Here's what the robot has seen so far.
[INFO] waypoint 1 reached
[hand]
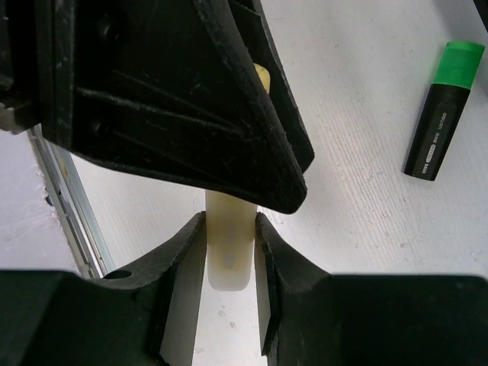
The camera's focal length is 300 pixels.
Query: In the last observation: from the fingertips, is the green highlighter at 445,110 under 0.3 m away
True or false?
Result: True.
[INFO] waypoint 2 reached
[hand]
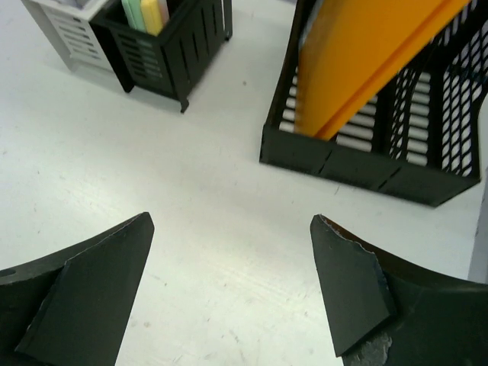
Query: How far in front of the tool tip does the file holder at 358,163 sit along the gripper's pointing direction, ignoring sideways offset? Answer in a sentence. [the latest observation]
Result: The forward offset of the file holder at 358,163 from the gripper's fingertips along the approach axis is 0.166 m.
